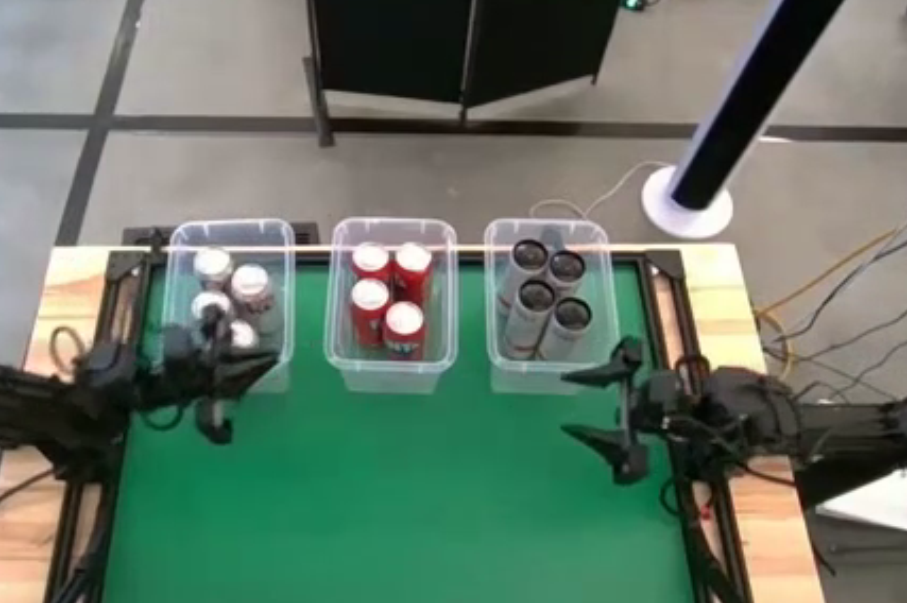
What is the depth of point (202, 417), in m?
0.813
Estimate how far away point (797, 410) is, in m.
0.846
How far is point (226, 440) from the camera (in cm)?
85.3
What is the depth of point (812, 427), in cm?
83.9
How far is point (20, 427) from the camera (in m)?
0.844
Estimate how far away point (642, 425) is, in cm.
84.0
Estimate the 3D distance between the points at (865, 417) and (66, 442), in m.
1.021
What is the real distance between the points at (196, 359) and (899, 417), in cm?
89.0
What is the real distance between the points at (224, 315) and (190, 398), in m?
0.124
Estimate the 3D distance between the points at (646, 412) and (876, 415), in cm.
29.4
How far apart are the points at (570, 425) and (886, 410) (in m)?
0.401
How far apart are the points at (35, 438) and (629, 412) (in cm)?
76.0
